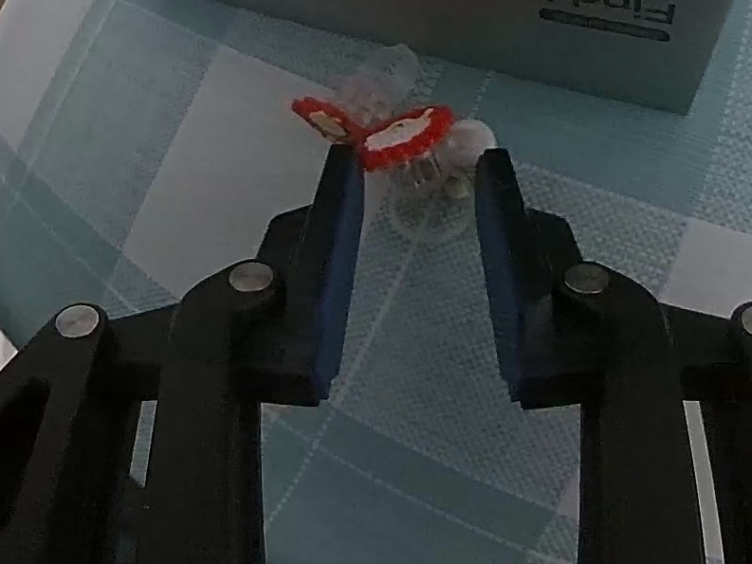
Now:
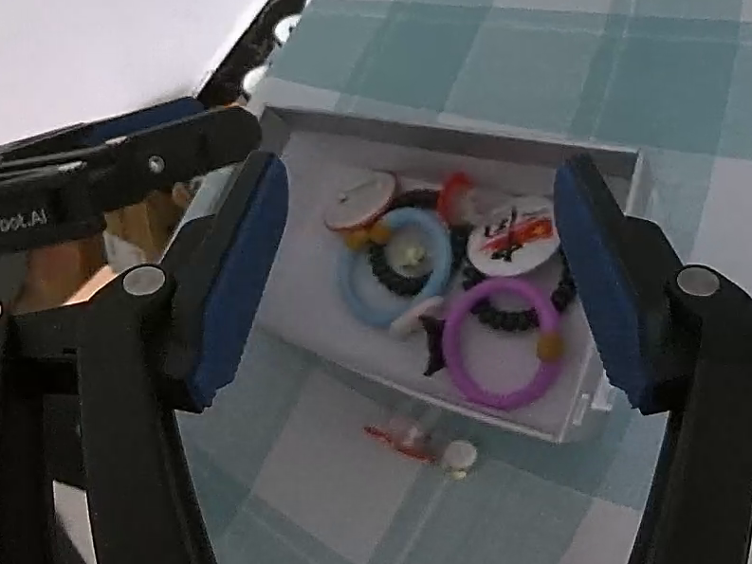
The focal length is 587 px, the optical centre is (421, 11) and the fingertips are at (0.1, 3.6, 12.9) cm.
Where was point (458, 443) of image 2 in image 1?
[460, 124]
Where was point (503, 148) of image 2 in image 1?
out of view
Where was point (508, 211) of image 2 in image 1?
out of view
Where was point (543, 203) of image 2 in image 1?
out of view
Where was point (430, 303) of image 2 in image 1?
out of view
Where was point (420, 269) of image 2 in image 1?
out of view
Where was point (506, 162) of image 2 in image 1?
out of view
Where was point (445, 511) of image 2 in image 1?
[438, 252]
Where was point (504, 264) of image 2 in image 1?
out of view
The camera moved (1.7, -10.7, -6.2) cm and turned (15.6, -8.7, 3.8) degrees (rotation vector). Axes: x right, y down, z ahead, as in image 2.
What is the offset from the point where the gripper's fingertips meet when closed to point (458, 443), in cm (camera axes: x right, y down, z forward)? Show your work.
Same point in image 1: (460, 124)
Lens distortion: too large to triangulate
Estimated depth ≈ 17.9 cm
Right of the camera ≈ 1.4 cm
Down from the camera ≈ 16.5 cm
Offset = (right, down, depth) - fingertips = (1.4, 16.5, 17.9) - (0.1, 3.6, 12.9) = (1.3, 12.9, 5.0) cm
If I closed now, would that point be between the fingertips? no
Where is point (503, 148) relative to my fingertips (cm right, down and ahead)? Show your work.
Same point in image 1: out of view, so can't triangulate
Estimated depth ≈ 21.3 cm
Right of the camera = (x - centre x) × depth / focal length = (503 - 421) × 21.3 / 587 = 3.0 cm
Down from the camera = (y - centre y) × depth / focal length = (148 - 11) × 21.3 / 587 = 5.0 cm
Offset = (right, down, depth) - fingertips = (3.0, 5.0, 21.3) - (0.1, 3.6, 12.9) = (2.9, 1.4, 8.4) cm
If I closed now, would that point be between the fingertips? no
